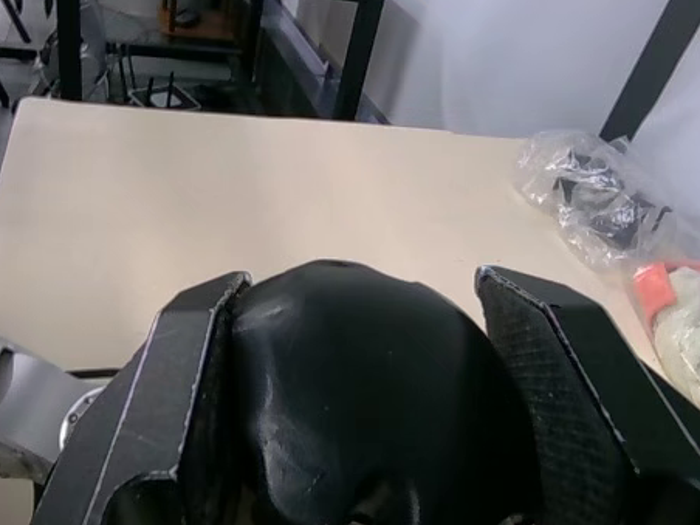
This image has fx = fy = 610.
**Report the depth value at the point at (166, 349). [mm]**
69 millimetres

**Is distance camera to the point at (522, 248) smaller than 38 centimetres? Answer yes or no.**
No

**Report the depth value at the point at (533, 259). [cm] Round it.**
70 centimetres

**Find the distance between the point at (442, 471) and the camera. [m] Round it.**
0.07 metres

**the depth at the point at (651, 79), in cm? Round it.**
96 centimetres

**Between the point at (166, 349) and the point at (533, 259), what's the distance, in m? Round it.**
0.67 metres

